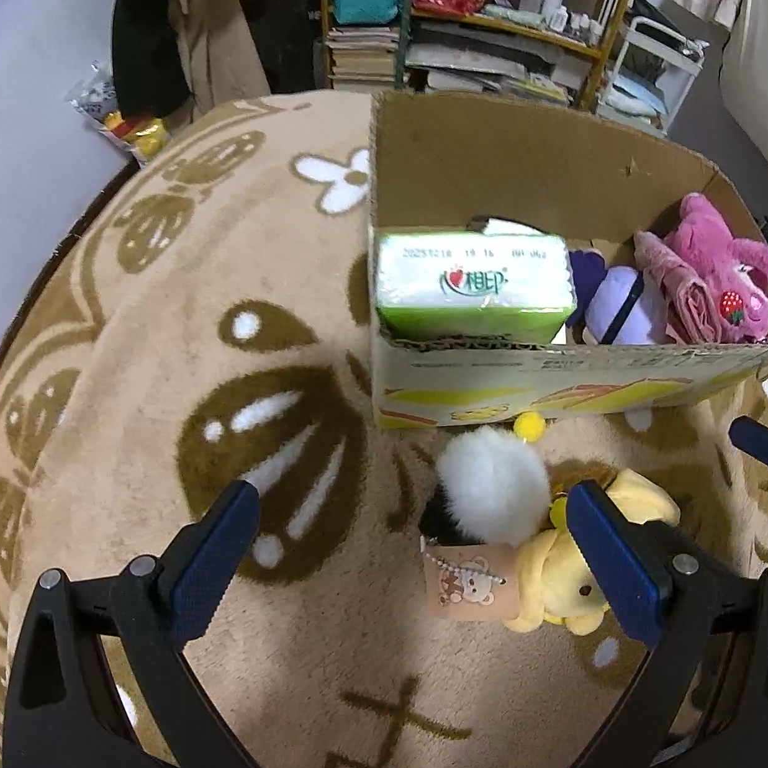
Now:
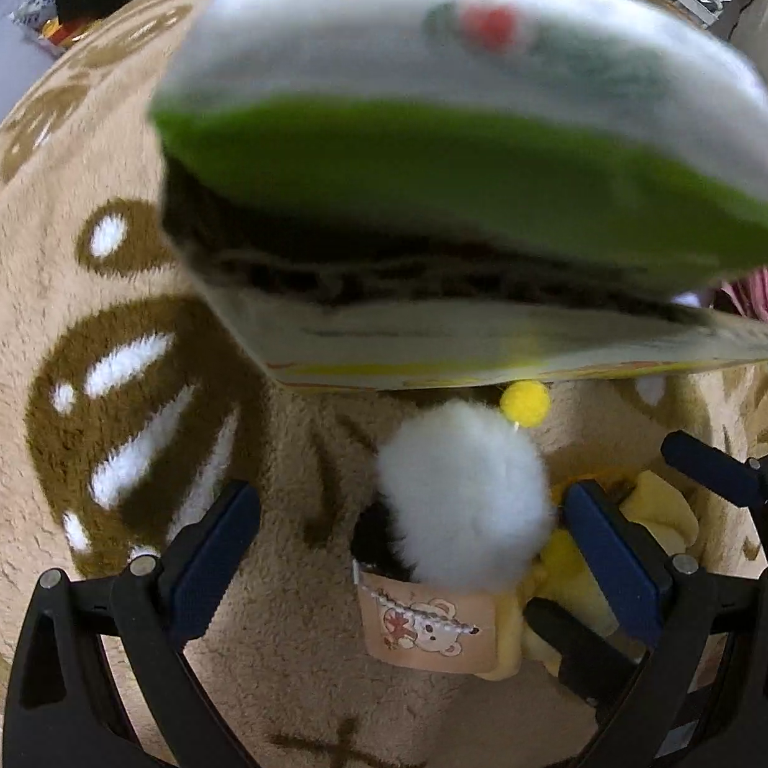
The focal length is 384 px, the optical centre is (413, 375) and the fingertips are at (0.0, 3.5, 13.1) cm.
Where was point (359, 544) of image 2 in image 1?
[423, 525]
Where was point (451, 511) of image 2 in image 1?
[481, 487]
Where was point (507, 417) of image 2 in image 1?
[518, 435]
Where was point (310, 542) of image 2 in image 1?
[390, 527]
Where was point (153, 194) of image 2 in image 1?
[277, 299]
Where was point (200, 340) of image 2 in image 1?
[320, 395]
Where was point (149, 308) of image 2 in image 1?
[284, 374]
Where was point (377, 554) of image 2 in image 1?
[436, 530]
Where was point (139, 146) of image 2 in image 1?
[258, 261]
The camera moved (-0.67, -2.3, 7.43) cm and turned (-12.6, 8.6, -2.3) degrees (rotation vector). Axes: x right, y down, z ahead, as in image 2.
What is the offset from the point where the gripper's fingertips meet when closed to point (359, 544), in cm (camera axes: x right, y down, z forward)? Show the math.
Same point in image 1: (423, 525)
Lens distortion: small
With the camera's turn undone = (423, 525) rotated by (12.6, -8.6, 2.3) degrees = (362, 434)
Shift in y = 434 - 544 = -110 px
Pixels from centre = 434 - 375 = 59 px
Depth = (focal length * move down - pixels from centre * move ahead) / shift = (384 * (-2.3) - 59 * 7.43) / (-110) = (-883.2 - 438.37) / (-110) = -1321.57 / (-110) = 12.0 cm
Right of the camera: about -1.8 cm
Down from the camera: about 5.7 cm
Offset = (right, down, depth) - fingertips = (-1.8, 5.7, 12.0) - (0.0, 3.5, 13.1) = (-1.8, 2.2, -1.1) cm
Between the fingers? no
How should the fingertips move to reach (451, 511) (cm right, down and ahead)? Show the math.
Same point in image 1: (481, 487)
Lens distortion: small
With the camera's turn undone = (481, 487) rotated by (12.6, -8.6, 2.3) degrees = (418, 400)
Shift in y = 400 - 511 = -111 px
Pixels from centre = 400 - 375 = 25 px
Depth = (focal length * move down - pixels from centre * move ahead) / shift = (384 * (-2.3) - 25 * 7.43) / (-111) = (-883.2 - 185.75) / (-111) = -1068.95 / (-111) = 9.6 cm
Right of the camera: about 1.0 cm
Down from the camera: about 3.6 cm
Offset = (right, down, depth) - fingertips = (1.0, 3.6, 9.6) - (0.0, 3.5, 13.1) = (1.0, 0.1, -3.5) cm
Between the fingers? maybe
